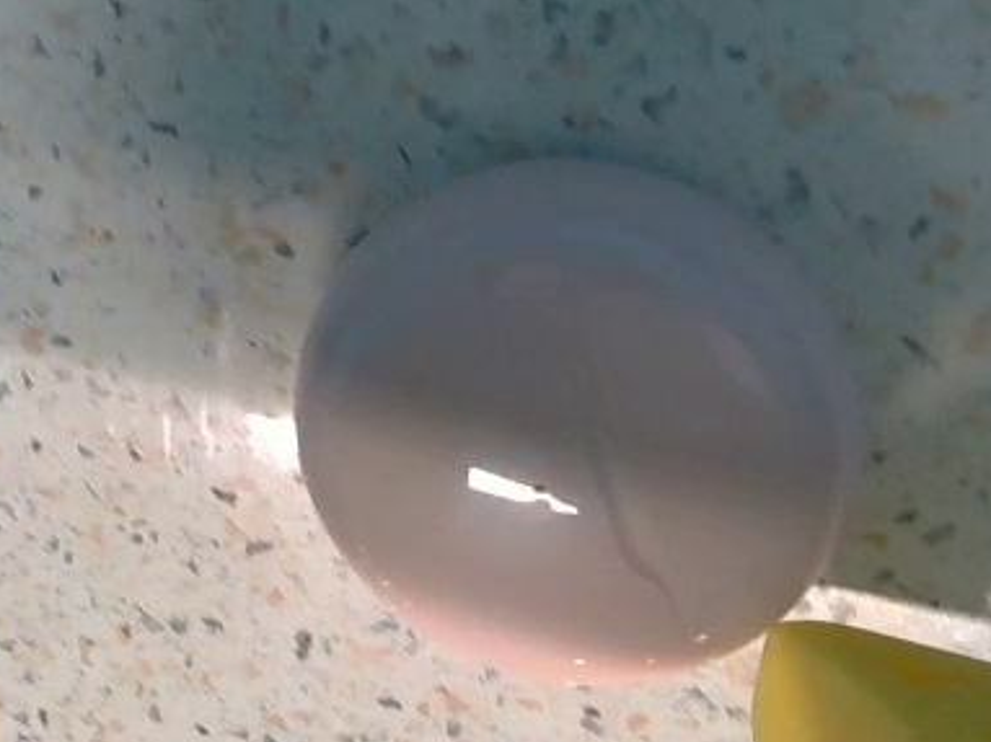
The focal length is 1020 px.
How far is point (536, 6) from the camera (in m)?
0.091
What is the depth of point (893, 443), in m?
0.095
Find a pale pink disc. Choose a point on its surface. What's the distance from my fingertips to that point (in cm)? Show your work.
Where the fingertips would meet: at (368, 673), depth ≈ 9.3 cm
Pale pink disc: at (567, 417), depth ≈ 8.6 cm
Forward = object depth − fingertip depth = 8.6 − 9.3 = -0.7 cm
Right of the fingertips ≈ 1.7 cm
Down from the fingertips ≈ -2.4 cm
Total distance = √(forward² + right² + down²) = √((-0.7)² + 1.7² + (-2.4)²) = 3.0 cm
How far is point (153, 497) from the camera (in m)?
0.124
